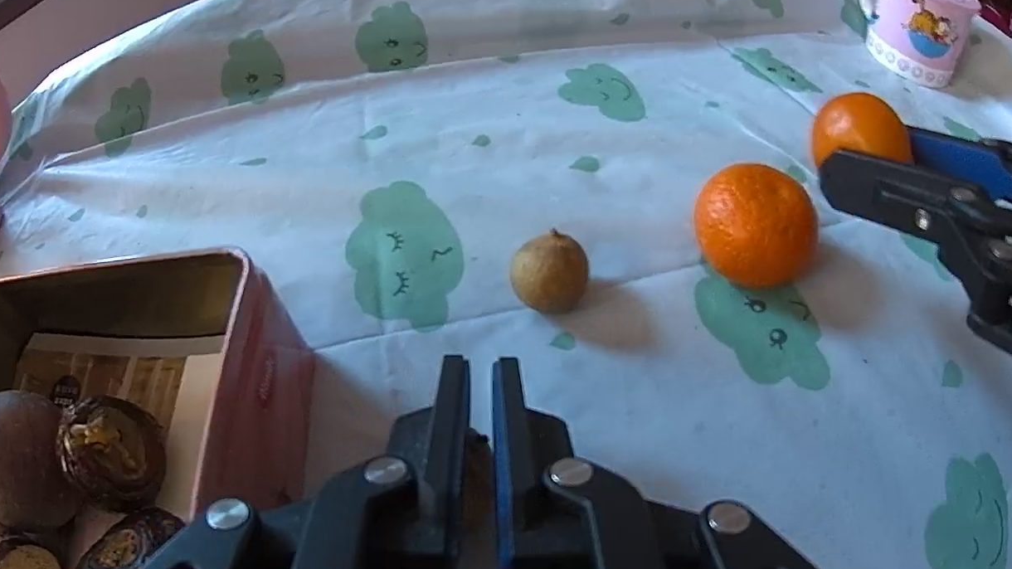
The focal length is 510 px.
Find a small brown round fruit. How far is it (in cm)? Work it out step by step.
Position in the image: (547, 270)
Endpoints: (532, 308), (567, 237)
Size in the image = sqrt((567 - 532)^2 + (308 - 237)^2) = 79 px
Physical size ≈ 2.5 cm
Depth = focal length * physical size / size in the image = 510 * 2.5 / 79 = 16.1 cm
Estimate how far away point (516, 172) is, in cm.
21.4
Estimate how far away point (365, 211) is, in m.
0.20
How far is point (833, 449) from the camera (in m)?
0.12
